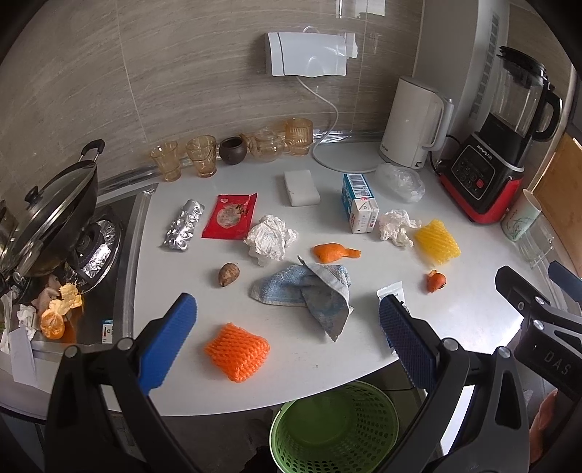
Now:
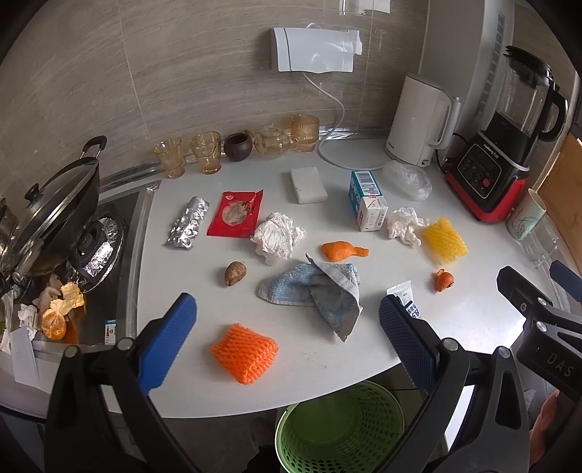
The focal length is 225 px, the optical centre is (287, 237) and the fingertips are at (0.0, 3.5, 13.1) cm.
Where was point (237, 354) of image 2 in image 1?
[229, 353]
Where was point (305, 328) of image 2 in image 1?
[296, 328]
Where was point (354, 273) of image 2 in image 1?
[344, 274]
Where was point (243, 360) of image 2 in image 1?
[235, 358]
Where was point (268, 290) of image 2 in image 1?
[261, 291]
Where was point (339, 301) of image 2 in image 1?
[329, 301]
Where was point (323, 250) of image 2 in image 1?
[315, 252]
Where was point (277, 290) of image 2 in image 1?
[269, 290]
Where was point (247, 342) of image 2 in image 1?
[239, 341]
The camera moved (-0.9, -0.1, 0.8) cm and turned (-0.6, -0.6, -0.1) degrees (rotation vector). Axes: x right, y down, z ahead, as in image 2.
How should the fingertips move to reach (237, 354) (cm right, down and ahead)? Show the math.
Match in image 1: (229, 353)
Lens distortion: too large to triangulate
Depth ≈ 24.4 cm
Right of the camera ≈ -6.1 cm
Down from the camera ≈ 14.4 cm
Offset = (right, down, depth) - fingertips = (-6.1, 14.4, 24.4) - (0.0, 3.5, 13.1) = (-6.1, 10.9, 11.3) cm
Would the fingertips close on that exact spot? no
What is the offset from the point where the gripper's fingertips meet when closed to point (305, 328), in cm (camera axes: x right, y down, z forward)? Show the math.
Match in image 1: (296, 328)
Lens distortion: small
Without the rotation = (296, 328) rotated by (0.6, 0.6, 0.1) degrees = (298, 325)
Disparity in x = 298 - 305 = -7 px, too small to triangulate
Depth ≈ 30.1 cm
Right of the camera ≈ 2.6 cm
Down from the camera ≈ 13.0 cm
Offset = (right, down, depth) - fingertips = (2.6, 13.0, 30.1) - (0.0, 3.5, 13.1) = (2.6, 9.5, 17.0) cm
Would the fingertips close on that exact spot? no
